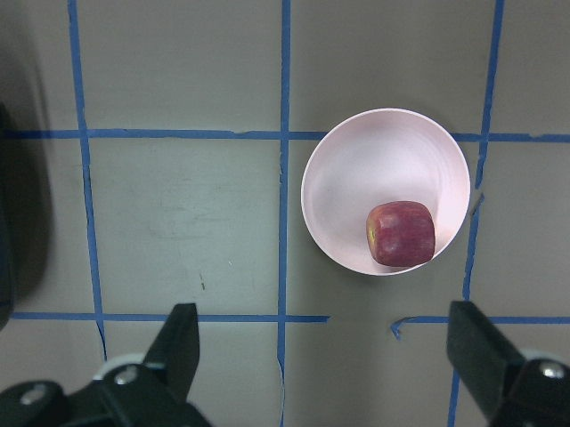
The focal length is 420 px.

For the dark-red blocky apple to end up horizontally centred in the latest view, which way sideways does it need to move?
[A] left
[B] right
A

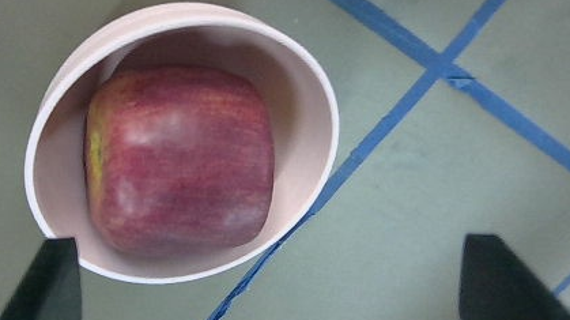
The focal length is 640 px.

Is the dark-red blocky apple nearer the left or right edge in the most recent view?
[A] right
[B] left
B

